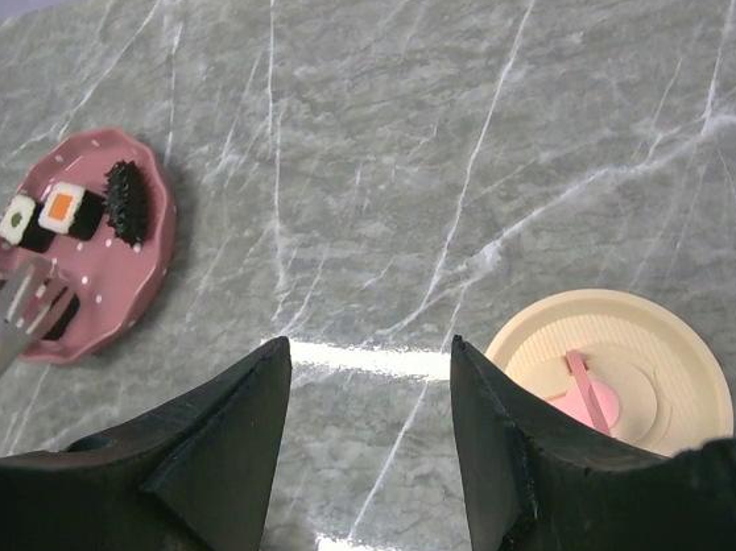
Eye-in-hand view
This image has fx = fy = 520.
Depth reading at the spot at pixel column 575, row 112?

30.1 centimetres

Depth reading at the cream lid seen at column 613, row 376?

24.1 centimetres

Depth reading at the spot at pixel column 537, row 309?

26.3 centimetres

